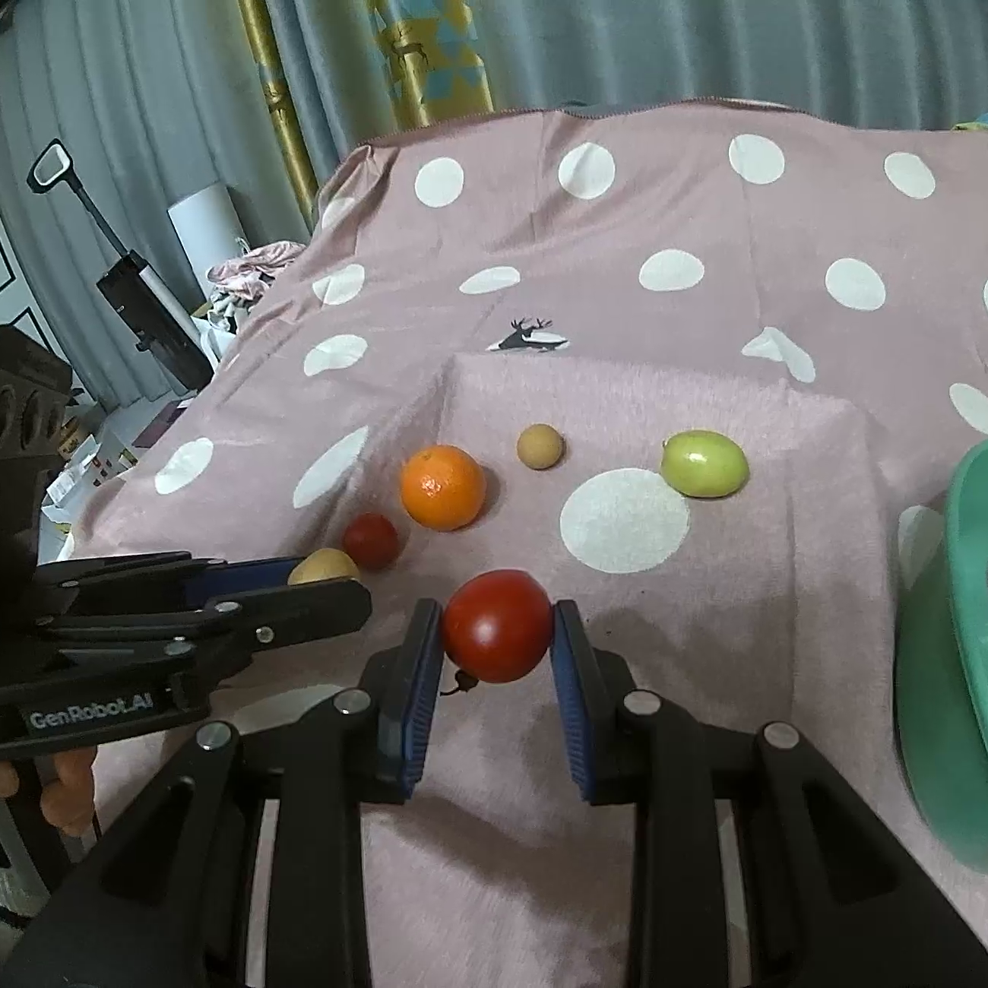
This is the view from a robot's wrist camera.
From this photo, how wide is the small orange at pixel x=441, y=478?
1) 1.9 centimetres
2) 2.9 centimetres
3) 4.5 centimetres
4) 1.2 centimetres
3) 4.5 centimetres
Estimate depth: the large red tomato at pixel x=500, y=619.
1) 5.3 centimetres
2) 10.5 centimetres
2) 10.5 centimetres
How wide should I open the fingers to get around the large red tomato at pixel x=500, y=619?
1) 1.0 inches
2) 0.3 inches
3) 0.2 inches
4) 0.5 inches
1) 1.0 inches
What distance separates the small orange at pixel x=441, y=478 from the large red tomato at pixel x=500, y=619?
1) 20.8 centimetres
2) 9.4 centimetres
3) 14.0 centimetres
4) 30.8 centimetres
3) 14.0 centimetres
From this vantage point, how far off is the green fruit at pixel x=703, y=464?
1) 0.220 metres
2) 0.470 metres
1) 0.220 metres
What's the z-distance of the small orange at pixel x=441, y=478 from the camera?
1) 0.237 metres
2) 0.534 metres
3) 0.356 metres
1) 0.237 metres
